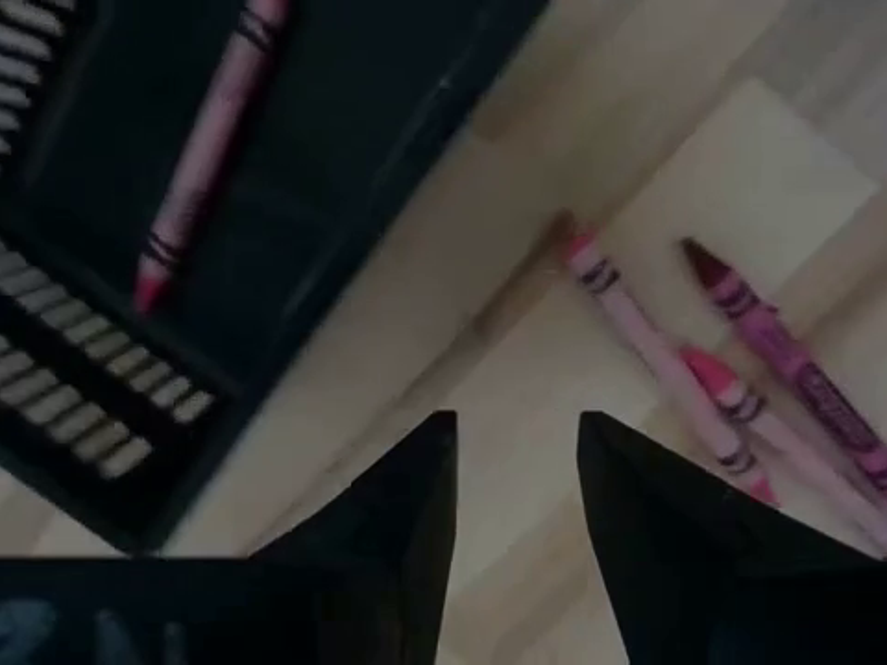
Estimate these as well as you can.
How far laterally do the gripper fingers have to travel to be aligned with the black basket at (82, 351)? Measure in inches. left 4.3
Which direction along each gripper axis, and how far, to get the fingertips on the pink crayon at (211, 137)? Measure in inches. left 2.9, up 2.0 and forward 2.2
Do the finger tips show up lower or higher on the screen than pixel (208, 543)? Higher.
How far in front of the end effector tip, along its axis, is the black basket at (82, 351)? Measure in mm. 44
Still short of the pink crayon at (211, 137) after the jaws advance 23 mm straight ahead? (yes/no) Yes.
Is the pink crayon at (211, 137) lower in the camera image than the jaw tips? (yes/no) No.
